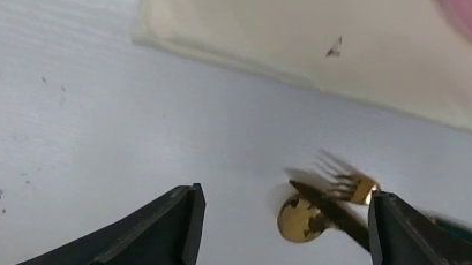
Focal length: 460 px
Q: Left or right of the claw is the gold fork at [344, 178]?
A) left B) right
A: B
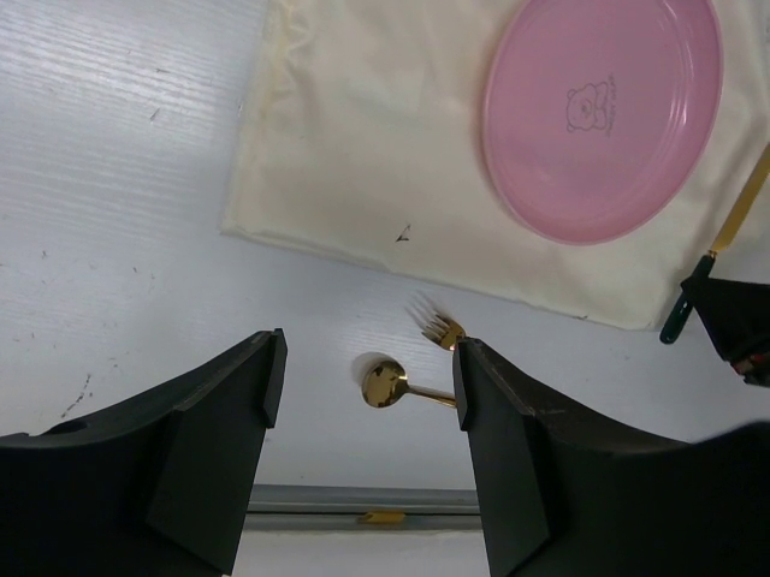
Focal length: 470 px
Q: Left or right of the claw is the small bear-face emblem at [586, 108]?
A) right B) left
A: A
